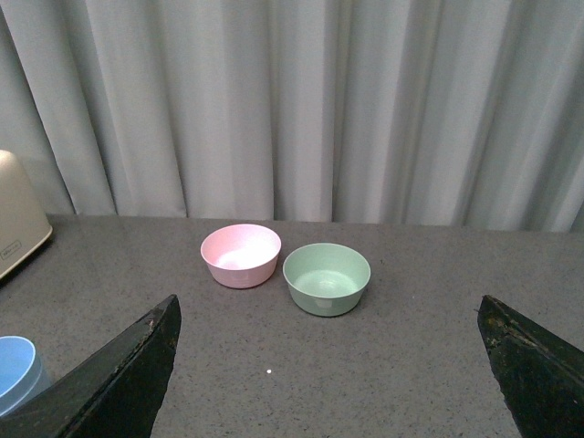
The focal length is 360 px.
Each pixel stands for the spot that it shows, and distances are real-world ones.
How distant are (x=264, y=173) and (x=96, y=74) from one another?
0.322m

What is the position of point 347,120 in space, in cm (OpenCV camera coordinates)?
(9.7, -18.3, 64.7)

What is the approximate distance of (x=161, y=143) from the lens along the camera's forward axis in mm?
646

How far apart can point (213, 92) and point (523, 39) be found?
497 mm

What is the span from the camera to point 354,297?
46.1cm

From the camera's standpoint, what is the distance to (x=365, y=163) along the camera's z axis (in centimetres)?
67.4

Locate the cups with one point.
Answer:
(15, 370)

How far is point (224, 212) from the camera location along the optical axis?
718 mm

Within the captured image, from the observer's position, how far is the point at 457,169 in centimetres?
65.2

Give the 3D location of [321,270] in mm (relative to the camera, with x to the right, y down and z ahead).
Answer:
(44, 71, 551)

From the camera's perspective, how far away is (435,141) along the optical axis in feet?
2.157

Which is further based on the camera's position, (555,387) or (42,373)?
(42,373)

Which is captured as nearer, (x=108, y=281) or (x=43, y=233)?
(x=108, y=281)

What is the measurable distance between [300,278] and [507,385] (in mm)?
451

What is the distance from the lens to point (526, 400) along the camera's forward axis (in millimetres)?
82

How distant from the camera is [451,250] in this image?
0.623m

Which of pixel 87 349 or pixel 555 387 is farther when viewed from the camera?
pixel 87 349

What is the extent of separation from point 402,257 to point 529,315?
19.2cm
